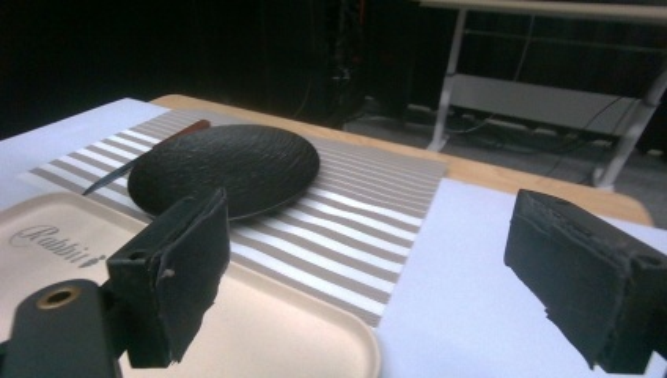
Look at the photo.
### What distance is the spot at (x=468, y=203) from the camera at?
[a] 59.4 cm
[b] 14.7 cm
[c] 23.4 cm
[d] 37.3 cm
[d] 37.3 cm

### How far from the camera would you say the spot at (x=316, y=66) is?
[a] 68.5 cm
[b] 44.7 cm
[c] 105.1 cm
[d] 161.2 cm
[d] 161.2 cm

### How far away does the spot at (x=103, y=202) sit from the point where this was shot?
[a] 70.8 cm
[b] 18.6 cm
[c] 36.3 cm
[c] 36.3 cm

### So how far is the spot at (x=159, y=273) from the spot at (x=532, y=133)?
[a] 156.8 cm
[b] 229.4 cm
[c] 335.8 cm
[b] 229.4 cm

